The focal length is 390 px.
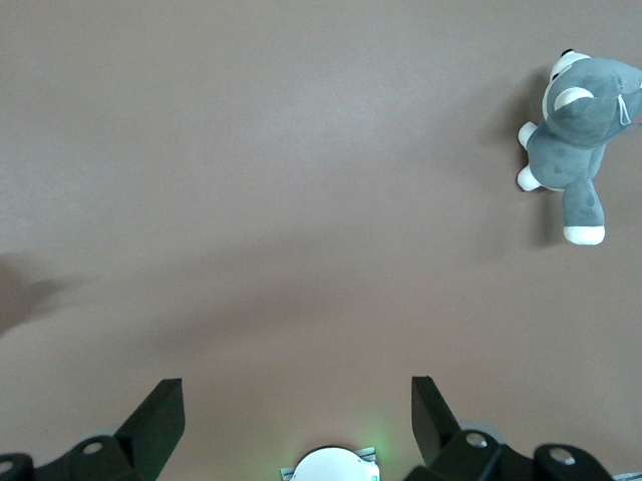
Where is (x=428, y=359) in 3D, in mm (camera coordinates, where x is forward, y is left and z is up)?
(699, -190, -212)

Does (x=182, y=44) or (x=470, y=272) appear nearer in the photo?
(x=182, y=44)

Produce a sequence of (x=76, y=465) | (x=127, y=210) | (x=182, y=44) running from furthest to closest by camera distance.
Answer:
1. (x=127, y=210)
2. (x=182, y=44)
3. (x=76, y=465)

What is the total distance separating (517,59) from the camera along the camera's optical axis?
1.993 feet

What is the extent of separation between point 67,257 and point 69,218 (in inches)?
2.52

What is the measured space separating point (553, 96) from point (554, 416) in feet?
1.925

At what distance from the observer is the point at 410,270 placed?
2.185ft

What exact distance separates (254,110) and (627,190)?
0.639 metres

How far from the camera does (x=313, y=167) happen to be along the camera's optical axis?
2.054ft

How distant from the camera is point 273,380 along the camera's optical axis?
0.694 m

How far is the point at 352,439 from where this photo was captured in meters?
0.725

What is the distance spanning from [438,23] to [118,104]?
50.9 cm

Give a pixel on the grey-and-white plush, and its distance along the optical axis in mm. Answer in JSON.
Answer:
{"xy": [573, 139], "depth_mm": 529}

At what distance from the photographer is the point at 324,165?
626 millimetres

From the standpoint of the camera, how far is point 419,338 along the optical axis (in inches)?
27.19

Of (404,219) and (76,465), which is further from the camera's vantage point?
(404,219)

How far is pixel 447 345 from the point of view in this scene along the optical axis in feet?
2.282

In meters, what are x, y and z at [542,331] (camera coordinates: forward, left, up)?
(0.699, -0.397, -0.162)
